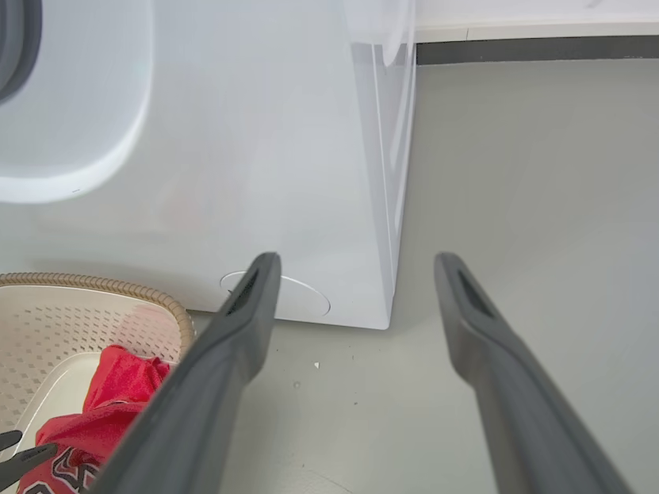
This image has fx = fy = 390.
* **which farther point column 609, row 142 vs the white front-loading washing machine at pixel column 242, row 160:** Point column 609, row 142.
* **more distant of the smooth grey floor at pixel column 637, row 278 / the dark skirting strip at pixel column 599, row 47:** The dark skirting strip.
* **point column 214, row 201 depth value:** 28.3 cm.
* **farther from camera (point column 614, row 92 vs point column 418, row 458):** Point column 614, row 92.
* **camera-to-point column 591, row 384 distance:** 38.4 cm.
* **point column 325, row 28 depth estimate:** 16.5 cm.
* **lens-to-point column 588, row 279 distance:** 44.9 cm.
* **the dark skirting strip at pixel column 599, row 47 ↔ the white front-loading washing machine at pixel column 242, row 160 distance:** 74.5 cm.
